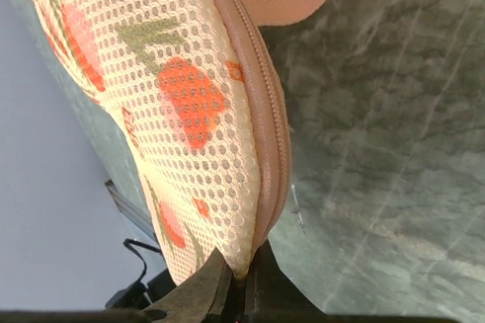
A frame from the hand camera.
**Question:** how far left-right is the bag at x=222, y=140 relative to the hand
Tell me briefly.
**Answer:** Just about 0.4cm to the left.

